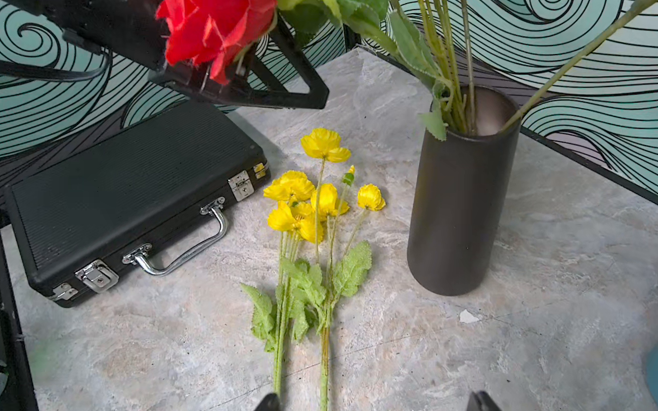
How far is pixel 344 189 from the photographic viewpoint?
51.8 centimetres

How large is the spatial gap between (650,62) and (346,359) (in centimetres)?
51.7

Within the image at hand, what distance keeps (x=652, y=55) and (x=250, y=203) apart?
1.888 ft

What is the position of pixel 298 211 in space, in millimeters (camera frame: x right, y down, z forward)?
(-39, 8, 472)

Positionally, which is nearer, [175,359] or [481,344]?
[481,344]

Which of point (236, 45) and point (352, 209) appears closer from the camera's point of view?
point (236, 45)

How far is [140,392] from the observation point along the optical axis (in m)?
0.38

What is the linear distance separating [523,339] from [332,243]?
0.806ft

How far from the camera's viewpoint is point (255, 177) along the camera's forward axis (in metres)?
0.52

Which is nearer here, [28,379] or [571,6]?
[28,379]

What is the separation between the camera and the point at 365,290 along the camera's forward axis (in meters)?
0.41

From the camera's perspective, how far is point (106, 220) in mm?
451

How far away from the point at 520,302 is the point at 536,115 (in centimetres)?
33.7

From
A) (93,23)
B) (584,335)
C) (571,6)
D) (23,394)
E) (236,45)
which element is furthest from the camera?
(571,6)

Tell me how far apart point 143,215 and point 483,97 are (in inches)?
16.15

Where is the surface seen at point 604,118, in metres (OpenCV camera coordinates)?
(0.415, -0.122, 0.473)

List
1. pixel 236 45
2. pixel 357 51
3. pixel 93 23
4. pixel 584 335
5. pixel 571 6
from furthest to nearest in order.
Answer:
pixel 357 51 → pixel 571 6 → pixel 584 335 → pixel 93 23 → pixel 236 45

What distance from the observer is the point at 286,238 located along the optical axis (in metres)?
0.47

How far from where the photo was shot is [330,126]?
2.070 feet

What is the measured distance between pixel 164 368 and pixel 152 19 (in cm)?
33.1

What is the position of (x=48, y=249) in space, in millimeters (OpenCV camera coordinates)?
(-322, 49, 433)

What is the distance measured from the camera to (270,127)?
0.65m

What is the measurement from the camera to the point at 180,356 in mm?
397
